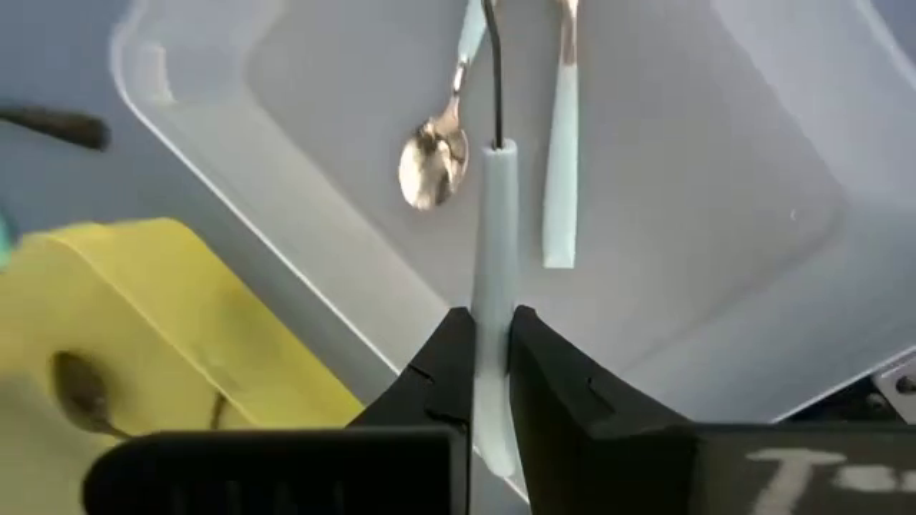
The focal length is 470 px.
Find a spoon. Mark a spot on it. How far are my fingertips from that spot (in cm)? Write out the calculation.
Where the fingertips would meet: at (501, 337), depth ≈ 10.9 cm
Spoon: at (80, 392), depth ≈ 28.5 cm
Forward = object depth - fingertip depth = 28.5 - 10.9 = 17.6 cm
Right of the fingertips ≈ -24.3 cm
Down from the fingertips ≈ 6.5 cm
Total distance = √(forward² + right² + down²) = √(17.6² + (-24.3)² + 6.5²) = 30.7 cm
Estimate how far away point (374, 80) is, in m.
0.208
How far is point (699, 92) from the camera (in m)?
0.192
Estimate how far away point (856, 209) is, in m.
0.197
